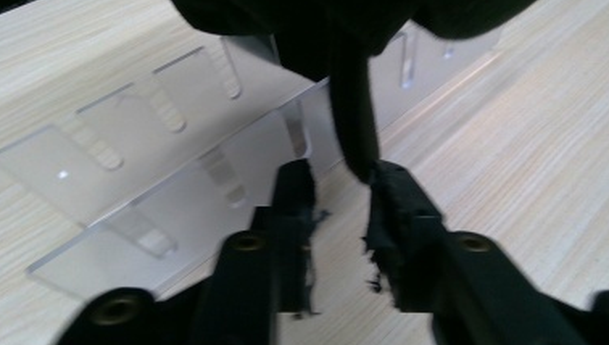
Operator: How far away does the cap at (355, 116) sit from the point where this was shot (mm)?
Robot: 113 millimetres.
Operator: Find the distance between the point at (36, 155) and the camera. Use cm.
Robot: I'd say 15.4 centimetres.
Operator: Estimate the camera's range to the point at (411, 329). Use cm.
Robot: Maybe 16.1 centimetres.
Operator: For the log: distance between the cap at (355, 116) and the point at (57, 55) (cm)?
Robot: Around 32.5 centimetres.
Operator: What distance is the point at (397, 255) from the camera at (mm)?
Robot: The point at (397, 255) sits about 80 millimetres away.
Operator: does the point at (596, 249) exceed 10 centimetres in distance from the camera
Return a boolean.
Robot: true
